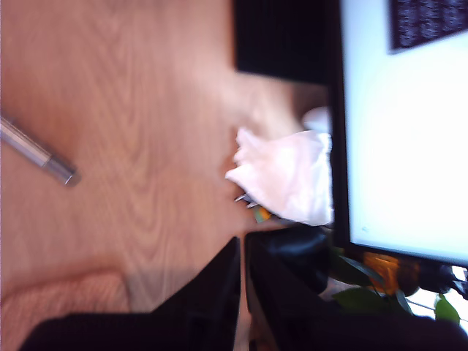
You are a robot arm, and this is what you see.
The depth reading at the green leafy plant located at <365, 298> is 0.366 meters.
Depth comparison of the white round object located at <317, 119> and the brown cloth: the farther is the white round object.
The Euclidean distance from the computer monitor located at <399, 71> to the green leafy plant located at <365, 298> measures 0.242 meters.
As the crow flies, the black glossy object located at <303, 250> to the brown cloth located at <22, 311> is 0.285 meters.
